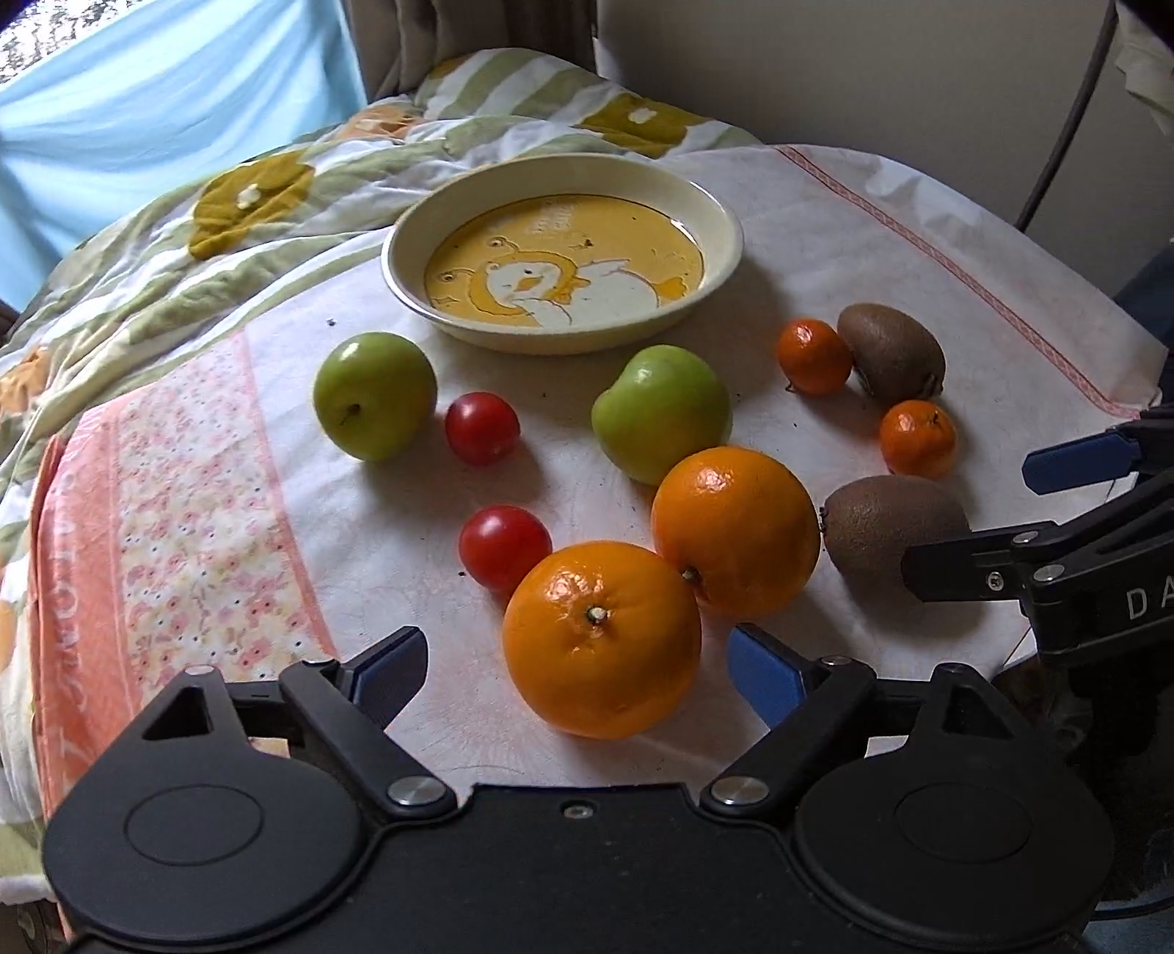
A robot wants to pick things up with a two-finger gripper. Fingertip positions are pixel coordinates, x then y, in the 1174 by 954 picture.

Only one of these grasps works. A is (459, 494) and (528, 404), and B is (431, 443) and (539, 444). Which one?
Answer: A

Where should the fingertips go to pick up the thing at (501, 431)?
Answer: [[465, 492], [516, 402]]

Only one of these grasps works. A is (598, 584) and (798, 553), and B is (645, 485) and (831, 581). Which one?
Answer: B

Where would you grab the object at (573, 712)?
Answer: [[638, 495], [772, 648]]

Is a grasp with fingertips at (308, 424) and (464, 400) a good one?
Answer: Yes

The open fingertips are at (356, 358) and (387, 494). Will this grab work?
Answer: Yes

